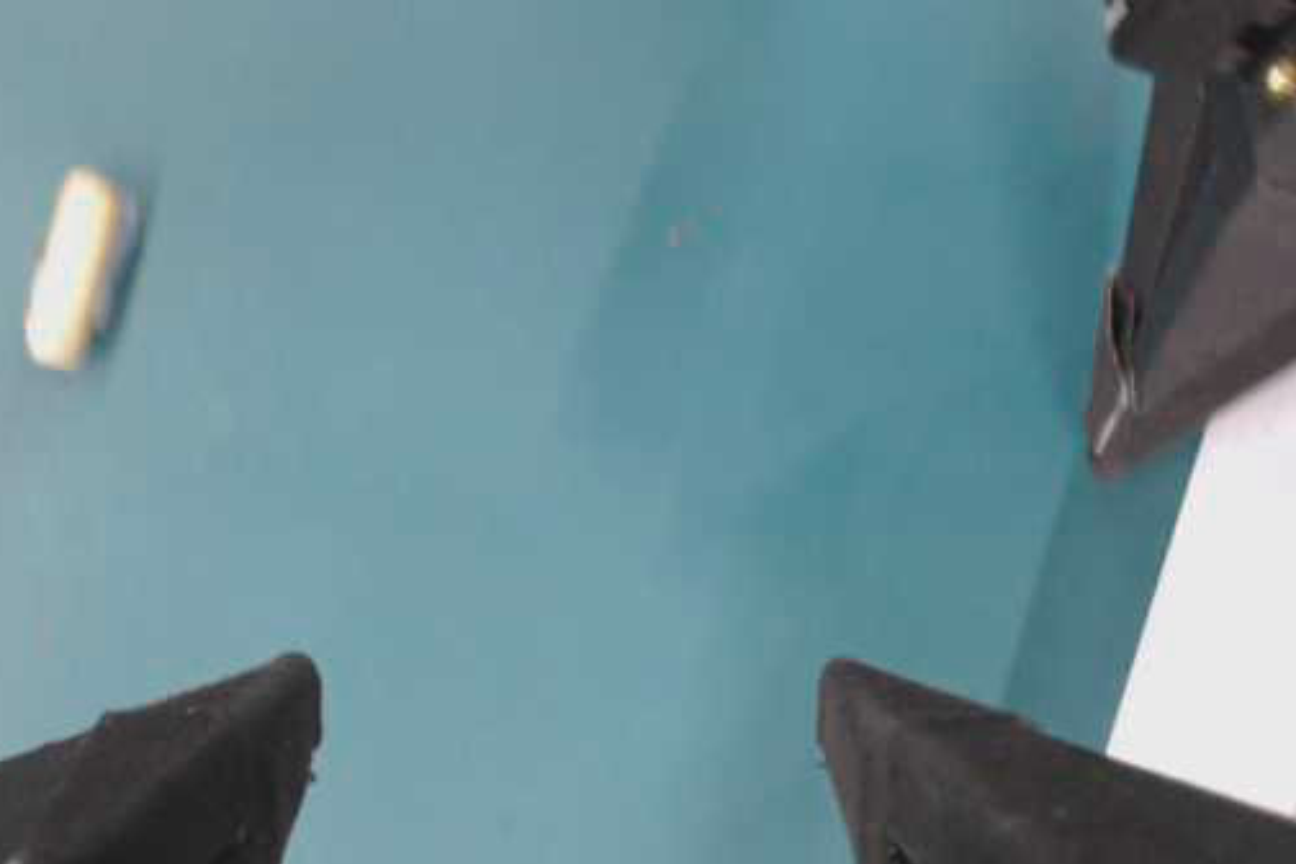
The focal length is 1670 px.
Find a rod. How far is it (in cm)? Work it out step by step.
Position in the image: (83, 268)
Endpoints: (55, 369), (112, 177)
Apparent span = sqrt((112 - 55)^2 + (369 - 177)^2) = 200 px
Actual span ≈ 2.6 cm
Distance from the camera = focal length * actual span / apparent span = 1670 * 2.6 / 200 = 21.7 cm
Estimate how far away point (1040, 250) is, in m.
0.243
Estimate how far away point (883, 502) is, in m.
0.242
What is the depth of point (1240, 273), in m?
0.198
